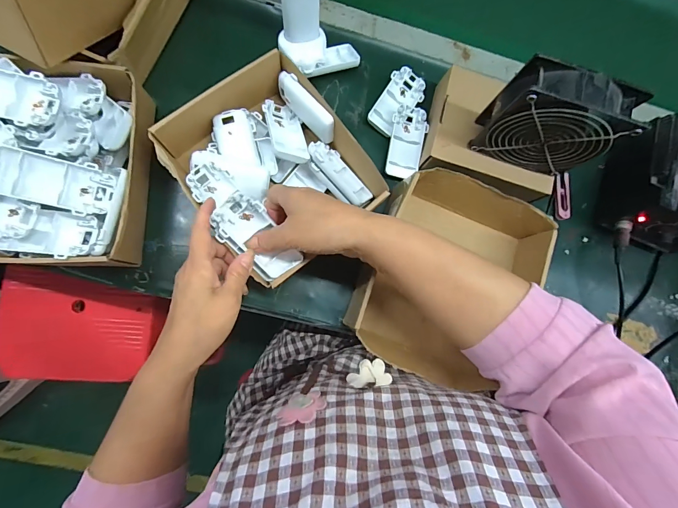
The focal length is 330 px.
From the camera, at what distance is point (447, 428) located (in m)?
0.245

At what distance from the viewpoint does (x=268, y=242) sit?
0.325 metres

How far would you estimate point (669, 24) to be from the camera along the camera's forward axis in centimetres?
60.0

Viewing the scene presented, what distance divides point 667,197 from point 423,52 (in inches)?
14.06

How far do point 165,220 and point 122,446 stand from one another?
25.0 centimetres

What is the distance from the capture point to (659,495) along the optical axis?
182 mm

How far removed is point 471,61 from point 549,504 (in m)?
0.520

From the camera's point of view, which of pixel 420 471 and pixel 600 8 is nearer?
pixel 420 471

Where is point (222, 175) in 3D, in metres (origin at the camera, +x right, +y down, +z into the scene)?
(-0.132, -0.088, 0.378)

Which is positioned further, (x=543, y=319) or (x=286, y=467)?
(x=543, y=319)

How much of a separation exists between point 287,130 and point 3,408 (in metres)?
1.142

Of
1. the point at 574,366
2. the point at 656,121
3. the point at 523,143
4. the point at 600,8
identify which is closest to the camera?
the point at 574,366

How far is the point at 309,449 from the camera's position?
235mm

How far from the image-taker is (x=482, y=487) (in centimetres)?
20.3

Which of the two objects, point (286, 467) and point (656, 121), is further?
point (656, 121)

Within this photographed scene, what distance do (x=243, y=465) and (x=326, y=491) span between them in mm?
63

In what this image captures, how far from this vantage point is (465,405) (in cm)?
26.9

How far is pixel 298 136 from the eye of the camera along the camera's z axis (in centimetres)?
40.8

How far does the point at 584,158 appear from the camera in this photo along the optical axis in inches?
14.29

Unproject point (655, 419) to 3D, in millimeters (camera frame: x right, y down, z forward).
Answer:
(202, 106, 213)

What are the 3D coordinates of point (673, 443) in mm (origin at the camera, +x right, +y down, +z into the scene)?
(203, 115, 202)

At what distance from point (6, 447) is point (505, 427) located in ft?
4.774

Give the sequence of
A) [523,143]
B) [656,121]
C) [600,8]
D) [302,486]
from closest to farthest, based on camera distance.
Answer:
[302,486] → [523,143] → [656,121] → [600,8]
